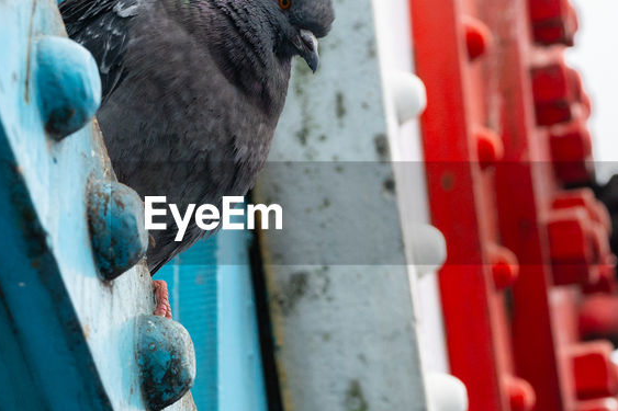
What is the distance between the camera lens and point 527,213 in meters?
3.79

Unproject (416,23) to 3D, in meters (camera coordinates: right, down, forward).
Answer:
(0.25, -0.42, 3.45)

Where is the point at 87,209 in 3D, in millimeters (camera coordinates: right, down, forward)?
(-224, 4, 1508)

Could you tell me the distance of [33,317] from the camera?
142cm

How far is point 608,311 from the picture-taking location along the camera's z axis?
163 inches

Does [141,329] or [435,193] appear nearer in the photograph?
[141,329]

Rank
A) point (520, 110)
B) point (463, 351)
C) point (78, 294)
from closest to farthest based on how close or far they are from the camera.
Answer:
point (78, 294) → point (463, 351) → point (520, 110)

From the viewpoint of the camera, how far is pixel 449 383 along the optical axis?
2.83 metres

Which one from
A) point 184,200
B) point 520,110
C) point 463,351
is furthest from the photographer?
point 520,110

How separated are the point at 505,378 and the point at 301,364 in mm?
805

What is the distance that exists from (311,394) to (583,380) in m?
1.36

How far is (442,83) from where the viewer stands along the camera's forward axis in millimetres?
3399

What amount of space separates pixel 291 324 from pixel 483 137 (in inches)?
39.6

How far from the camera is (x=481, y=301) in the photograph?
3277mm

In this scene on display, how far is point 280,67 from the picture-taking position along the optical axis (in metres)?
2.79

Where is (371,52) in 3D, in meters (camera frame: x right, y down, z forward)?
(0.11, -0.28, 2.73)

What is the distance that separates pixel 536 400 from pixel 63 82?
2426 mm

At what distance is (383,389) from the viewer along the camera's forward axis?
2599 millimetres

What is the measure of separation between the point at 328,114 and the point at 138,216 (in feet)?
3.97

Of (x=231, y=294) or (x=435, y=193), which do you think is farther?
(x=435, y=193)

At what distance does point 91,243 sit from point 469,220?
1.89 m

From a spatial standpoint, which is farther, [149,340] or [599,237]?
[599,237]

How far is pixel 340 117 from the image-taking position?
2713mm
